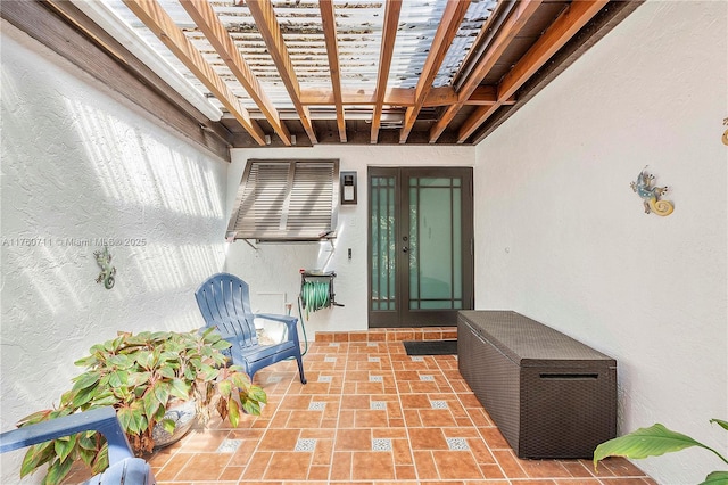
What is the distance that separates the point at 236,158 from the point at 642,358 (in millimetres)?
4499

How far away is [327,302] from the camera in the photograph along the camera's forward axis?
12.3 ft

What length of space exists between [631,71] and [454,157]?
2.42m

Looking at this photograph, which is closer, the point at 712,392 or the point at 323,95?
the point at 712,392

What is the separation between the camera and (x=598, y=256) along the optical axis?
1979 mm

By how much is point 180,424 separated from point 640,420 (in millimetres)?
2837

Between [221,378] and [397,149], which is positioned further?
[397,149]

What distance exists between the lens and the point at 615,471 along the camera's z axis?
1.74m

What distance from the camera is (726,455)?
4.31 feet

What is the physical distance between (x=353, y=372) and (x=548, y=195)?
2.50 m

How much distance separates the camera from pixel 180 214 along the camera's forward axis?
9.66 ft

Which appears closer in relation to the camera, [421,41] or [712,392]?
[712,392]

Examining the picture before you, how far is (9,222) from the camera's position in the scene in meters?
1.47

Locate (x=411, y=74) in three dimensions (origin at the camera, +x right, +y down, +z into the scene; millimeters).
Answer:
(397, -1411, 2482)

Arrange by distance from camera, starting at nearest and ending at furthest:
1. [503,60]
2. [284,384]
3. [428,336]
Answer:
1. [503,60]
2. [284,384]
3. [428,336]

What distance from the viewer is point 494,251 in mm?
3586

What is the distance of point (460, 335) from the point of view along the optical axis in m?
2.96

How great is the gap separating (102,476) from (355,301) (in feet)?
9.97

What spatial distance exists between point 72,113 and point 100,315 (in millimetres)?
1298

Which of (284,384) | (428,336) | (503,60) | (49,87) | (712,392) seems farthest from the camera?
(428,336)

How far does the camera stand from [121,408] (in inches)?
64.4

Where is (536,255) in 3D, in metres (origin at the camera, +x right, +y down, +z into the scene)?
(1.57, 0.12, 2.69)

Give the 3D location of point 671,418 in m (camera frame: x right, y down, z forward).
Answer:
(1.61, 0.92, 1.54)
